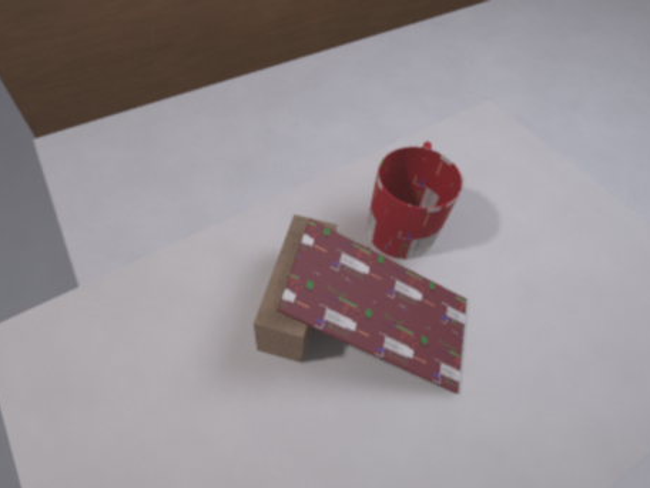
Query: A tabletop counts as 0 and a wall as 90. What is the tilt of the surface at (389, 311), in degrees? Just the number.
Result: 23
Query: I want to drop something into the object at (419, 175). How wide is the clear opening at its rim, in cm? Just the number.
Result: 7.8
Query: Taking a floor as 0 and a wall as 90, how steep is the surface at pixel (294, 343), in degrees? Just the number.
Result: 90
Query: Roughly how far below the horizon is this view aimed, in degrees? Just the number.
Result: 55
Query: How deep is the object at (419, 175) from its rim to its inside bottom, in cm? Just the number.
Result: 8.5
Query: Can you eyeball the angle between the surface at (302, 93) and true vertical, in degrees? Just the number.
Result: 90
